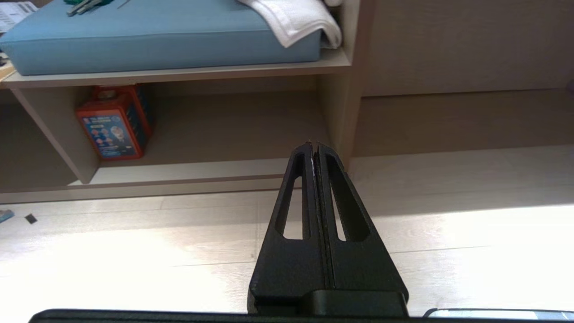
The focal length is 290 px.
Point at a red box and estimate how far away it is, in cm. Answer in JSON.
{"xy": [108, 118], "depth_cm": 86.6}
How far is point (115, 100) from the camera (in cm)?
89.1
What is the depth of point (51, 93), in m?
0.766
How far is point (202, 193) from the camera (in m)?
0.962
